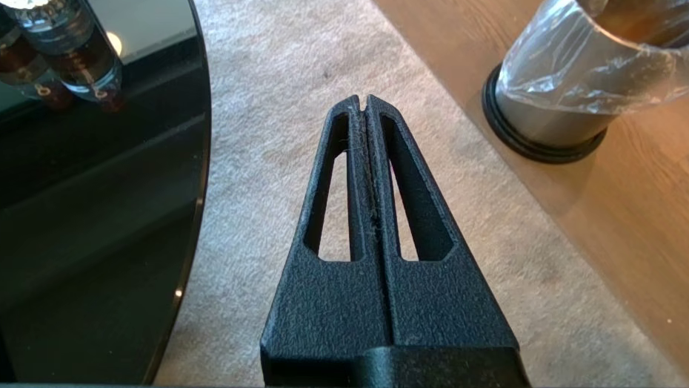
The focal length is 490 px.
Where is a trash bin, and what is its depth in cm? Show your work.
Position in the image: (582, 84)
Opposite edges: (542, 3), (678, 96)
Size in the image = √((678 − 542)² + (96 − 3)²) = 165 px
Real size ≈ 20.6 cm
Distance = focal length × real size / size in the image = 490 × 20.6 / 165 = 61.2 cm
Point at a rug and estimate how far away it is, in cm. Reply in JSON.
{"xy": [306, 47], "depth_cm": 95.2}
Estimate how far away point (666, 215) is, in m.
0.819
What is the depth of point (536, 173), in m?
0.846
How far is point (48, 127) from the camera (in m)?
0.368
